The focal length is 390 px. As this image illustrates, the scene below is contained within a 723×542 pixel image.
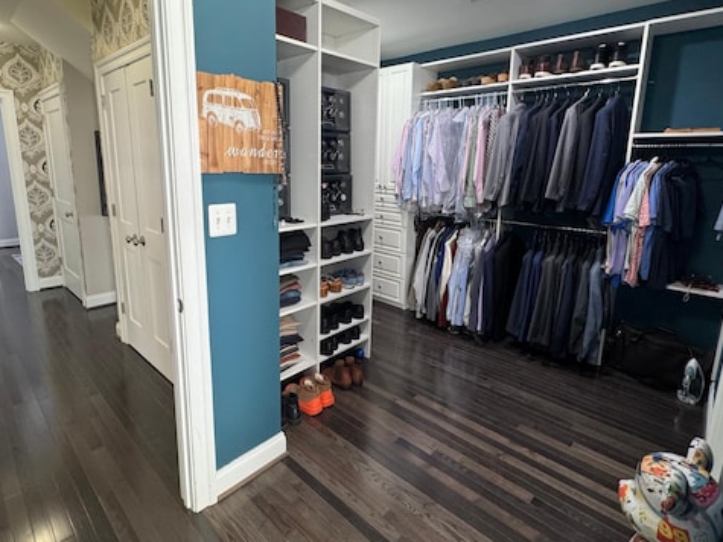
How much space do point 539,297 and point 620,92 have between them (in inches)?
62.2

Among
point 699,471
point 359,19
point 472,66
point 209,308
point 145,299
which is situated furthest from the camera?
point 472,66

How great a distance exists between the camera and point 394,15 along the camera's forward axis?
2.90 meters

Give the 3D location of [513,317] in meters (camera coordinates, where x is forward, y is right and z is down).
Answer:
(3.08, 1.16, 0.33)

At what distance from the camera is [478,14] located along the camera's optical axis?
284 centimetres

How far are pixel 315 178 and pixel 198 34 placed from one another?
101cm

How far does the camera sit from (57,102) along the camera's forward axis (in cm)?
354

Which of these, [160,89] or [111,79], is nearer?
[160,89]

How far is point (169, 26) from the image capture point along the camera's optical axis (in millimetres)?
1262

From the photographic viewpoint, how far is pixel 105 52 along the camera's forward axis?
2.54m

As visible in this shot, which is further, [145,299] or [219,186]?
[145,299]

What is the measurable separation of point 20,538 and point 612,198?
136 inches

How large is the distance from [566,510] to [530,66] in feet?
9.38

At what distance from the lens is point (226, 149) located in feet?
4.93

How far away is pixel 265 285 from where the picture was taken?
183 cm

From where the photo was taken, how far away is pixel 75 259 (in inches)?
155

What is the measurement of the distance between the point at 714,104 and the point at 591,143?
33.9 inches

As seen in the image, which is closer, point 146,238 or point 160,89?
point 160,89

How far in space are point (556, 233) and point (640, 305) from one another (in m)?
0.79

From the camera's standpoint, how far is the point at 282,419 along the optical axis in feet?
7.53

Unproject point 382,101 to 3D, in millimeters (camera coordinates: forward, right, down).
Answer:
(3637, 201, -1634)

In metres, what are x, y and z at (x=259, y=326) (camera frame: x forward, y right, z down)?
(1.84, -0.47, 0.24)

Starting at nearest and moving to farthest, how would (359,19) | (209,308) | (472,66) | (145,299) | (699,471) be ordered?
1. (699,471)
2. (209,308)
3. (359,19)
4. (145,299)
5. (472,66)
